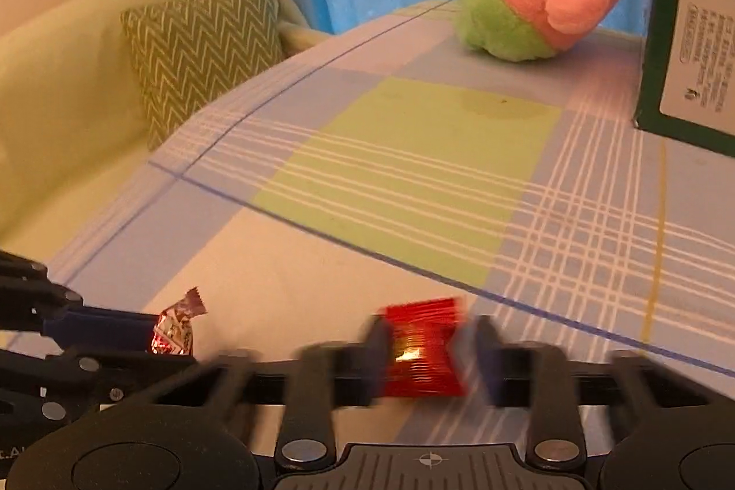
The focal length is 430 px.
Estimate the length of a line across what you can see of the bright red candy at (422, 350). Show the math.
Physical span: about 3.4 cm
Edges: (421, 301), (424, 397)
Apparent span = sqrt((424 - 421)^2 + (397 - 301)^2) = 96 px
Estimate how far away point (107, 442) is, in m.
0.05
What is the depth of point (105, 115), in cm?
86.0
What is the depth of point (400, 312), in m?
0.15
